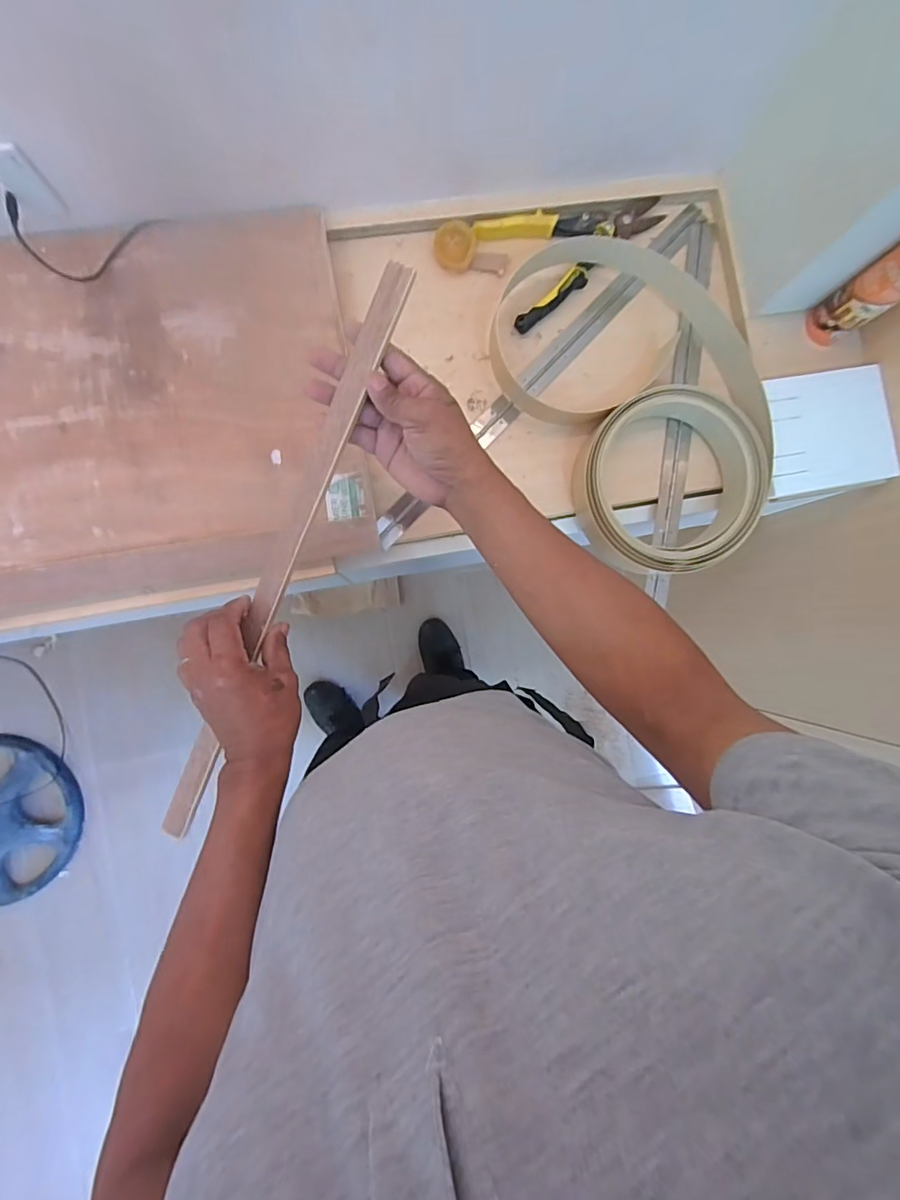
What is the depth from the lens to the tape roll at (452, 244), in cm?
63.6
